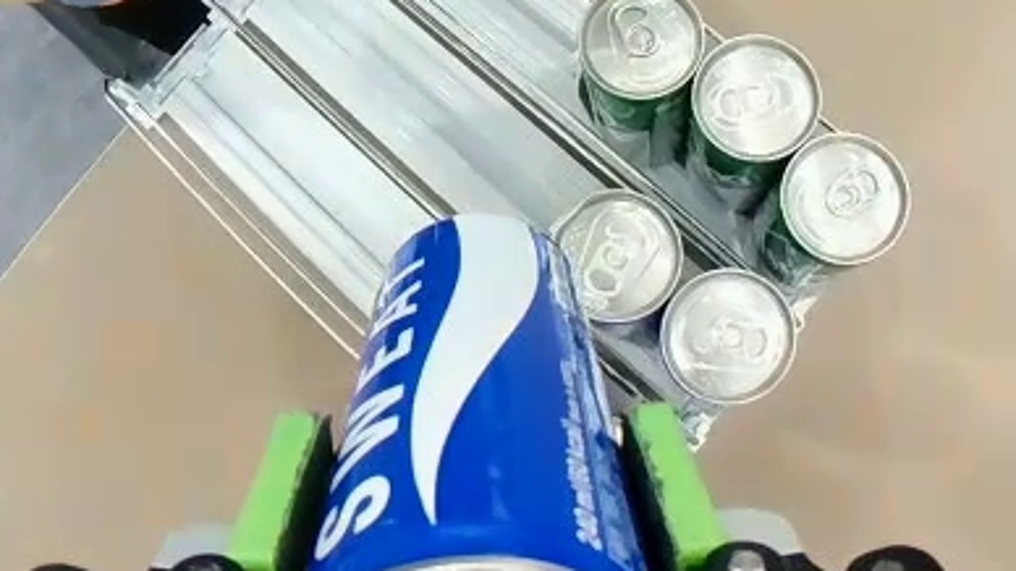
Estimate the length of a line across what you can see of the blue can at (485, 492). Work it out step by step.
Actual size ≈ 4.2 cm
Opposite edges: (325, 495), (626, 490)
Apparent size = sqrt((626 - 325)^2 + (495 - 490)^2) = 301 px
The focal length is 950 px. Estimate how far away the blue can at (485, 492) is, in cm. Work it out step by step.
Depth = focal length * actual size / apparent size = 950 * 4.2 / 301 = 13.3 cm
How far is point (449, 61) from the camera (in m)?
0.538
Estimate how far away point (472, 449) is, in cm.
12.0
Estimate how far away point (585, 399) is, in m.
0.142
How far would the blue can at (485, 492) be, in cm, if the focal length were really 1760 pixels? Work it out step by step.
Depth = focal length * actual size / apparent size = 1760 * 4.2 / 301 = 24.6 cm
